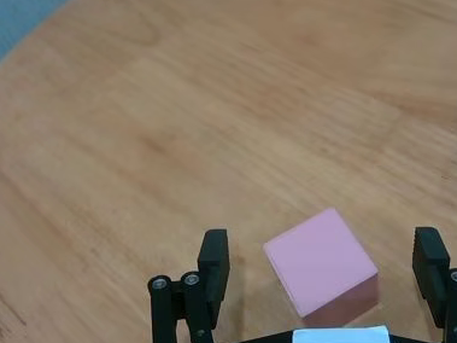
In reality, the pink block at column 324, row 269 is 3.0 centimeters wide.
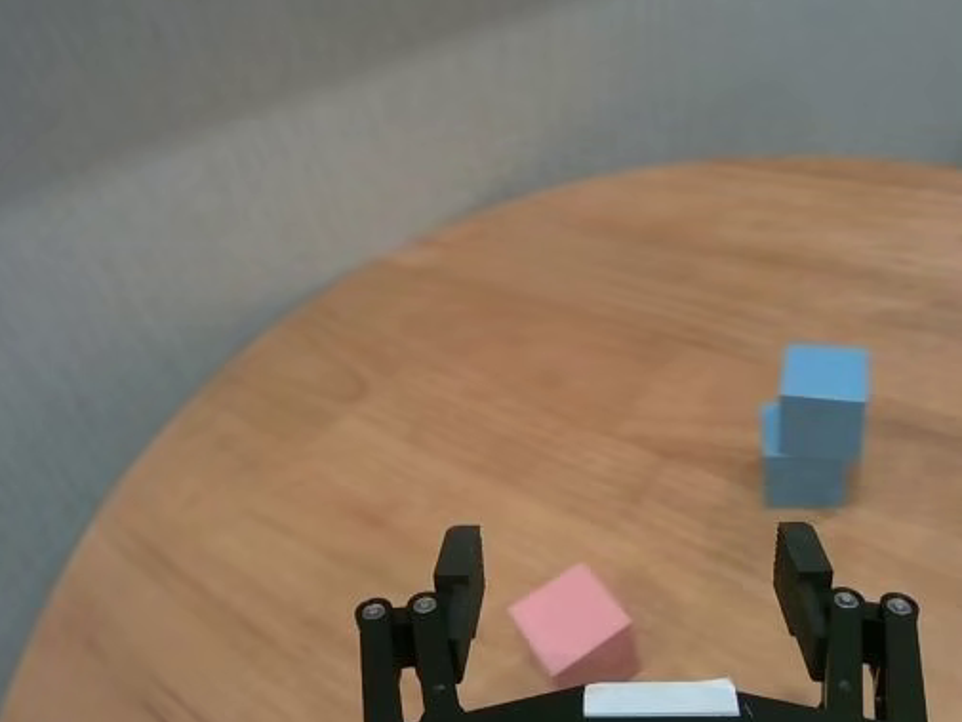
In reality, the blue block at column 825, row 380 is 2.9 centimeters wide.
